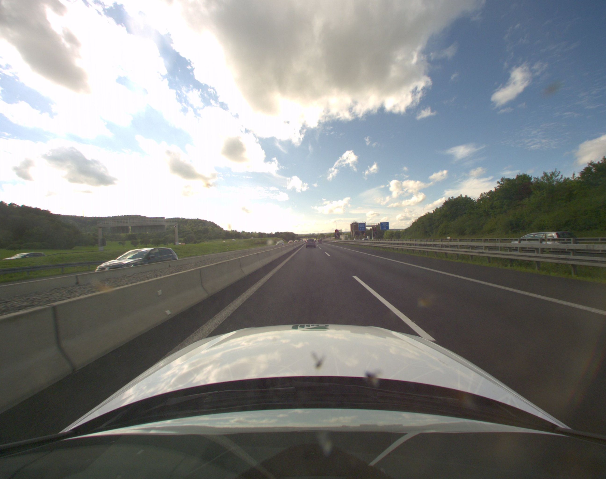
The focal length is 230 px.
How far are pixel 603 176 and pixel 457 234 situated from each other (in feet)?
100

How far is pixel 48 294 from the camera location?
4215mm

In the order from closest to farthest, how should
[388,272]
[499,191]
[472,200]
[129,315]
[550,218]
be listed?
[129,315]
[388,272]
[550,218]
[499,191]
[472,200]

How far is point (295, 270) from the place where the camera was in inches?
454

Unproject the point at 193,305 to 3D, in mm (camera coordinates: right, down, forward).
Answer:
(-2407, 1395, 4783)

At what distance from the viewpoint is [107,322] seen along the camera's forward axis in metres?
3.32

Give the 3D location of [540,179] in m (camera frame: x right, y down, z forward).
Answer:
(40.14, -10.01, 38.96)

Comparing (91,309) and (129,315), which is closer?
(91,309)

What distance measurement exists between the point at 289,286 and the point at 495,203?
5836cm

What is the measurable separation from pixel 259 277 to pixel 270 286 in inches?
84.4

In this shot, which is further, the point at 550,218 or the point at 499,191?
the point at 499,191

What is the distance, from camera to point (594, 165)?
102 feet

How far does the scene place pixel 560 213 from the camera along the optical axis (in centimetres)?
3058

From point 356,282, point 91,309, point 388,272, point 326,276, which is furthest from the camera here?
point 388,272

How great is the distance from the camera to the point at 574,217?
28085 mm

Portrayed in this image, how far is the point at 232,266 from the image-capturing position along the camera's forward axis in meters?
8.70

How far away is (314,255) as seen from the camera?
865 inches

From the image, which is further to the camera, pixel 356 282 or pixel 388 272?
pixel 388 272

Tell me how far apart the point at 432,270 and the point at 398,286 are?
13.1ft

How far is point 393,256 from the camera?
18.8 m

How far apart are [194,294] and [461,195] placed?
78.4 meters

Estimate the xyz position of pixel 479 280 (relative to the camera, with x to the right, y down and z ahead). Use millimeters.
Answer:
(5890, 1435, 7769)

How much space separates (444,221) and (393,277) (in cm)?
6805
